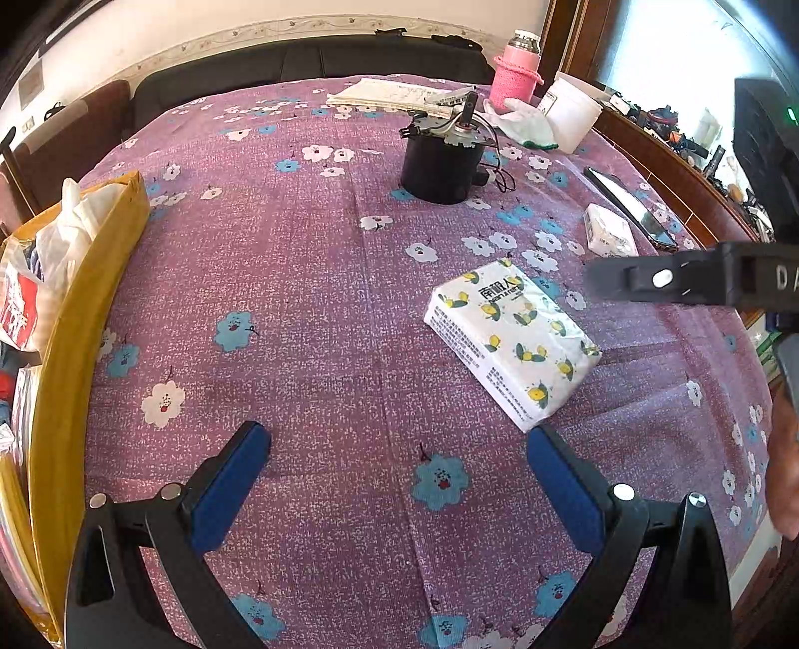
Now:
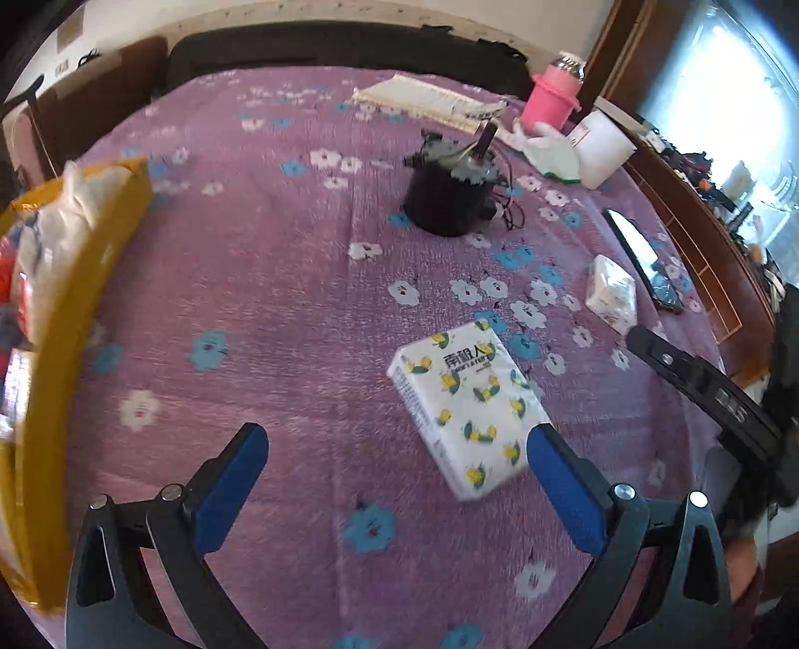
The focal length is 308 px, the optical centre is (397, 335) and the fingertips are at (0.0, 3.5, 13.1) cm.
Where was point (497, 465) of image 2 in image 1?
[555, 382]
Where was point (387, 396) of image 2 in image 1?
[428, 344]
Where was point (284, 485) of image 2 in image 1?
[337, 451]
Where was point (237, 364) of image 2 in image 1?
[267, 338]
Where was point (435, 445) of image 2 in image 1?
[489, 376]
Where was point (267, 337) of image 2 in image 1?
[295, 308]
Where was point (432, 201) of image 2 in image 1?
[430, 170]
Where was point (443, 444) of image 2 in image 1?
[498, 371]
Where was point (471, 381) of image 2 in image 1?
[509, 309]
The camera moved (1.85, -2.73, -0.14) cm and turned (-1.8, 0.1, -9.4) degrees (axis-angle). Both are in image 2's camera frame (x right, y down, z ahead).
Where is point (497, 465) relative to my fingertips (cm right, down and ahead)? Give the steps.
Match in image 1: (555, 382)
Lens distortion: too large to triangulate
Depth by eye: about 11.2 cm
Right of the camera: about 4.0 cm
Down from the camera: about 5.2 cm
Offset = (right, down, depth) - fingertips = (4.0, 5.2, 11.2) - (0.0, 3.5, 13.1) = (4.0, 1.7, -1.9) cm
Between the fingers? maybe
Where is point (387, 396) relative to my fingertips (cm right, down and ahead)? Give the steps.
Match in image 1: (428, 344)
Lens distortion: small
Corrected for the turn = (428, 344) rotated by (1.8, -0.1, 9.4) degrees = (426, 339)
Disparity in y = 339 - 396 = -57 px
Pixels from centre = 339 - 335 = 4 px
Depth = (focal length * move down - pixels from centre * move ahead) / disparity = (308 * (-2.73) - 4 * (-0.14)) / (-57) = (-840.84 - (-0.56)) / (-57) = -840.28 / (-57) = 14.7 cm
Right of the camera = (x - centre x) * depth / focal length = (387 - 397) * 14.7 / 308 = -0.5 cm
Down from the camera = (y - centre y) * depth / focal length = (396 - 335) * 14.7 / 308 = 2.9 cm
Offset = (right, down, depth) - fingertips = (-0.5, 2.9, 14.7) - (0.0, 3.5, 13.1) = (-0.5, -0.6, 1.6) cm
Between the fingers? no
